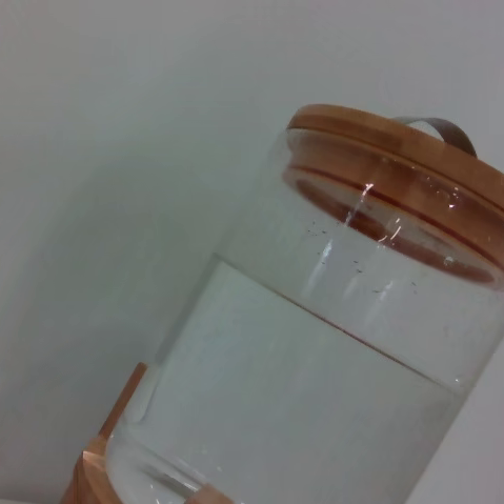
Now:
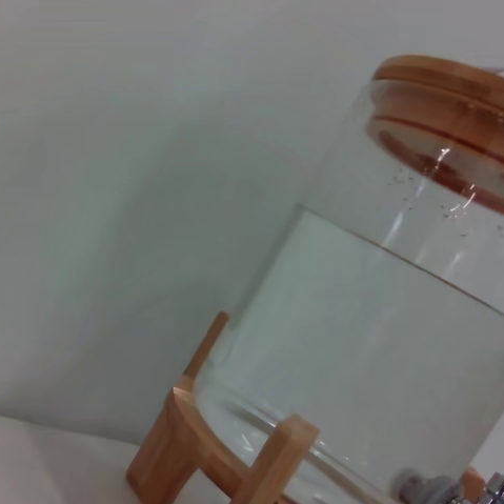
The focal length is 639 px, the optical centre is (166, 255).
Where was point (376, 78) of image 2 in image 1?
[291, 127]
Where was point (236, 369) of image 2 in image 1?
[151, 429]
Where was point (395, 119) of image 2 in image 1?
[310, 169]
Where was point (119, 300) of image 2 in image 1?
[32, 350]
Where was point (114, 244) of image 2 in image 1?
[26, 291]
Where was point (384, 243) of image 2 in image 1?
[300, 297]
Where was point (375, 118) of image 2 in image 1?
[291, 167]
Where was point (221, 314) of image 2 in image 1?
[140, 365]
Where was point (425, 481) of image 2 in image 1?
out of view
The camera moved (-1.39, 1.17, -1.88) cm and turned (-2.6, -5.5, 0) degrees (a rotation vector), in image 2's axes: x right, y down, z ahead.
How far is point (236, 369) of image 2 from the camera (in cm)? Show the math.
In image 1: (151, 429)
Lens distortion: small
Corrected for the turn = (151, 429) rotated by (2.6, 5.5, 0) degrees = (212, 399)
Shift in y = 399 - 369 = 30 px
Pixels from centre = 399 - 255 = 144 px
Depth = (focal length × move down - pixels from centre × move ahead) / shift = (639 × 1.17 - 144 × (-1.88)) / 30 = (747.63 - (-270.72)) / 30 = 1018.35 / 30 = 33.9 cm
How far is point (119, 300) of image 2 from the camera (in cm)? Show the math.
In image 1: (32, 350)
Lens distortion: small
Corrected for the turn = (32, 350) rotated by (2.6, 5.5, 0) degrees = (96, 319)
Shift in x = 96 - 119 = -23 px
Pixels from centre = 96 - 166 = -70 px
Depth = (focal length × move right - pixels from centre × move ahead) / shift = (639 × (-1.39) - (-70) × (-1.88)) / (-23) = (-888.21 - 131.6) / (-23) = -1019.81 / (-23) = 44.3 cm
